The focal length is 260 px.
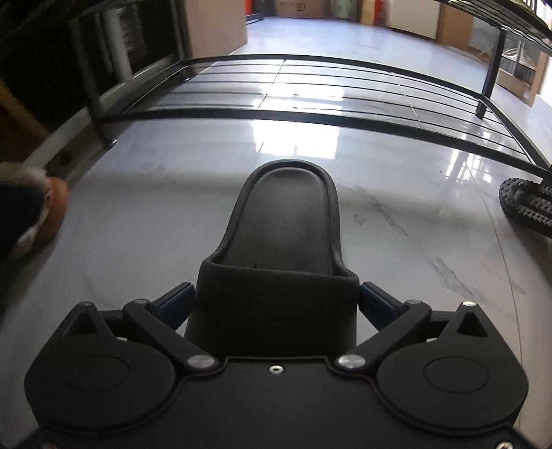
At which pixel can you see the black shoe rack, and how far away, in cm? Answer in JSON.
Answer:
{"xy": [311, 116], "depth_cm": 28.8}

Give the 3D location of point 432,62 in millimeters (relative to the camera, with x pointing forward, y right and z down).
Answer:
(866, 743, -799)

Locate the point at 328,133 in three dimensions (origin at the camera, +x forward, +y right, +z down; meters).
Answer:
(0.352, 0.074, -0.140)

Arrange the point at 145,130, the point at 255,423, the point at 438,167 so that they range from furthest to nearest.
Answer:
the point at 145,130, the point at 438,167, the point at 255,423

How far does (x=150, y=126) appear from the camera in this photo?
0.403 m

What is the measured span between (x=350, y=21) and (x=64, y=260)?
2.896m

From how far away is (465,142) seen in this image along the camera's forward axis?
254mm

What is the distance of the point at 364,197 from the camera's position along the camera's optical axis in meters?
0.267

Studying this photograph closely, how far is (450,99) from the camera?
19.25 inches

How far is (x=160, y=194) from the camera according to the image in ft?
0.923

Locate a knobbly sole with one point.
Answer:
[524, 204]

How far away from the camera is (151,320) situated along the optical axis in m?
0.071

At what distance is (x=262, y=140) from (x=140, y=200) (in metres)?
0.182

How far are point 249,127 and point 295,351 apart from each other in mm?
337

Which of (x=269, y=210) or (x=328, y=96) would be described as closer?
(x=269, y=210)

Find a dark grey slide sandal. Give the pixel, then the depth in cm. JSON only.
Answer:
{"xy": [286, 214], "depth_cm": 19.9}

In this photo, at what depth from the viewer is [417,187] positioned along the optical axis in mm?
277

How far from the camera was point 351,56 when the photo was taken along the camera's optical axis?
739 mm

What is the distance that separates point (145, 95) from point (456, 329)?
578 millimetres
